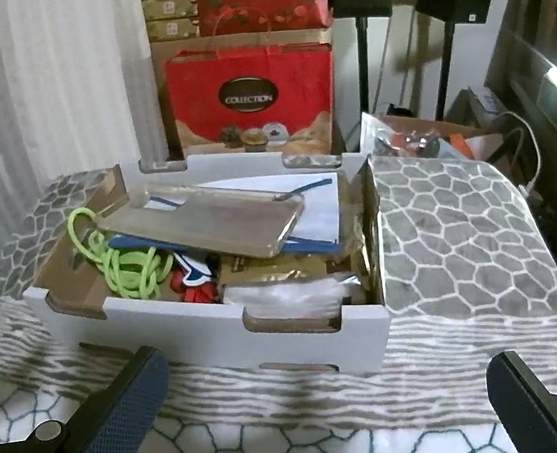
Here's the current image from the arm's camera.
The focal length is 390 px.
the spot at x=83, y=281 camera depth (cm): 30.7
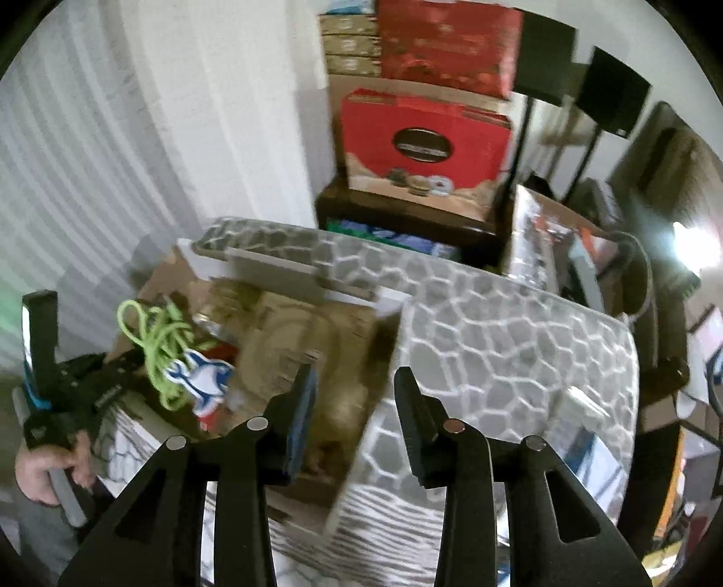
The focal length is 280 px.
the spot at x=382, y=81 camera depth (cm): 44.4
